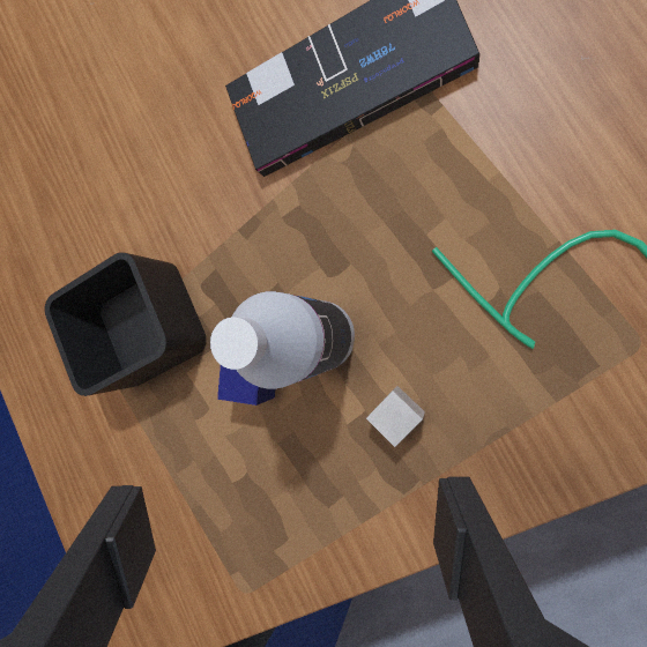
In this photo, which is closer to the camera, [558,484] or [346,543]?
[558,484]

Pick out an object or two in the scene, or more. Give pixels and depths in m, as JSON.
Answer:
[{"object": "cube", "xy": [396, 416], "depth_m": 0.369}, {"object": "bottle", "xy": [283, 339], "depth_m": 0.277}, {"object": "bin", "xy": [121, 325], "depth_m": 0.483}, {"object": "box", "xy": [349, 76], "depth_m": 0.394}]

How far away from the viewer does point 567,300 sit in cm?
36.4

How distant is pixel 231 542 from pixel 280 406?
0.493ft

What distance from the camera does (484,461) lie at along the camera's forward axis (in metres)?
0.38

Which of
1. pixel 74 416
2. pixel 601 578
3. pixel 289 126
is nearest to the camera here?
pixel 289 126

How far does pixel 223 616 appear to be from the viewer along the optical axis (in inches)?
17.76

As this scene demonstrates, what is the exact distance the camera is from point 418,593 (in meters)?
0.93

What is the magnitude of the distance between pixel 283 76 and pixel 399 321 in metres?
0.25

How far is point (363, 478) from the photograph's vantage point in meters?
0.41

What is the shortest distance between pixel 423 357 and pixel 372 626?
766 mm

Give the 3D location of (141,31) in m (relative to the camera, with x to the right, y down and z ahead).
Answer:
(-0.198, -0.317, 0.481)

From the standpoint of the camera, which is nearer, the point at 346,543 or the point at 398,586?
the point at 346,543

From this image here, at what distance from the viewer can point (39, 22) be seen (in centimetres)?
52.0

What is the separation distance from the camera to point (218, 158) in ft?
1.49

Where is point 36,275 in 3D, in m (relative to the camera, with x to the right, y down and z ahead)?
(-0.338, -0.056, 0.520)

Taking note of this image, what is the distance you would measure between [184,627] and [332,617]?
2.708 ft

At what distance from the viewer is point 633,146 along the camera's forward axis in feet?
1.15
